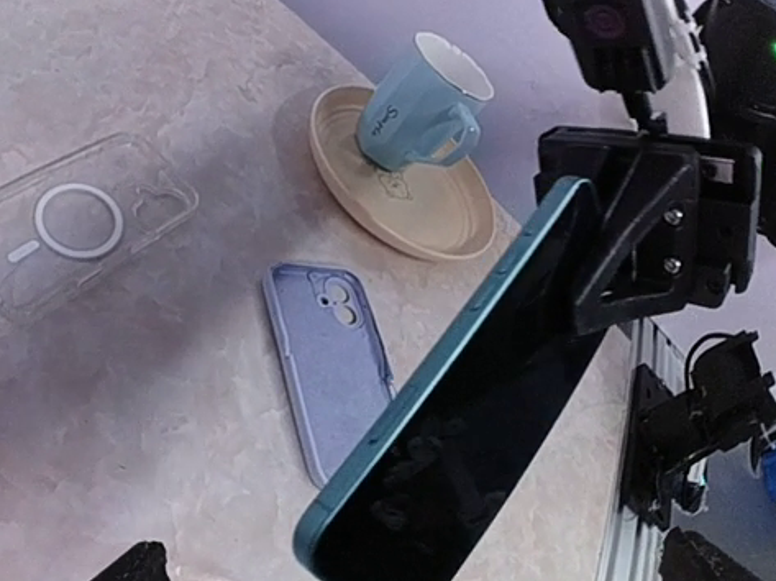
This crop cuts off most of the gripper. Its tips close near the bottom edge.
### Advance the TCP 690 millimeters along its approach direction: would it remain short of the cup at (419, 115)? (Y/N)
N.

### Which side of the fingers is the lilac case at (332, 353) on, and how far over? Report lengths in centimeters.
4.8 centimeters left.

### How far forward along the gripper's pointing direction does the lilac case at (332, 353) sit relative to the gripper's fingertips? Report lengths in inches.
Around 9.8 inches to go.

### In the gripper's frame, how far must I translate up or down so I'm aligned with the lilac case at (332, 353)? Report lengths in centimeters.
Move 11.0 centimeters down.

